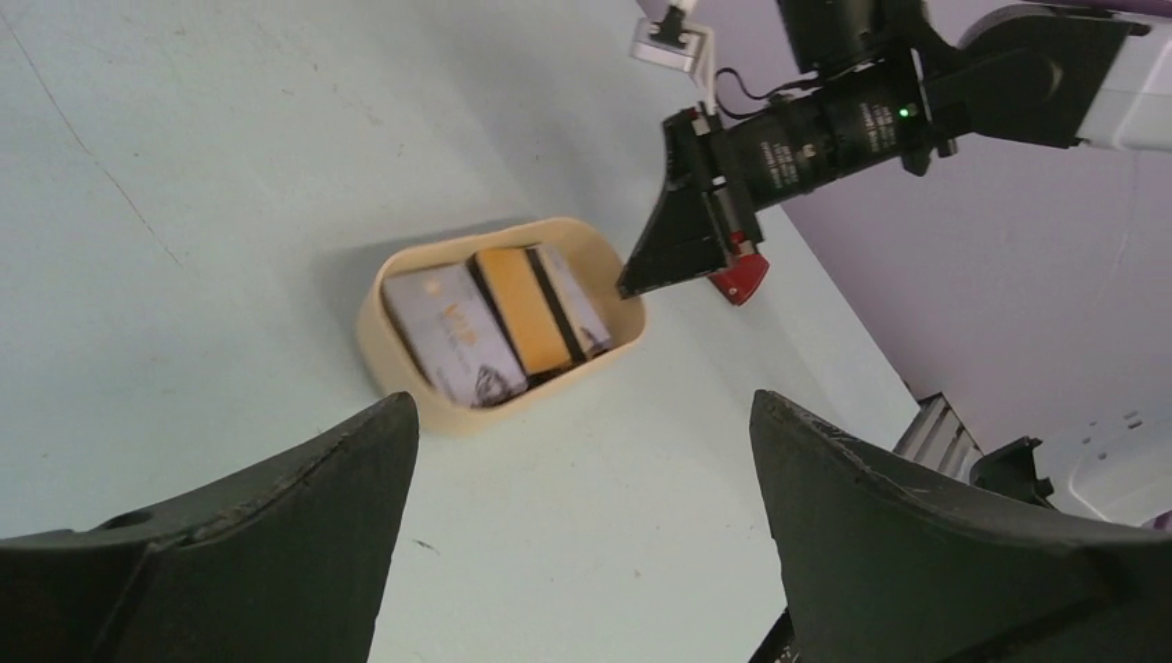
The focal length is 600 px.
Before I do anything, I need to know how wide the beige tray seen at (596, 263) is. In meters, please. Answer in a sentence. For the beige tray seen at (596, 263), the width is 0.106 m.
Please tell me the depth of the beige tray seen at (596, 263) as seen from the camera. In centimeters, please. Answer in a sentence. The estimated depth of the beige tray seen at (596, 263) from the camera is 43.1 cm.
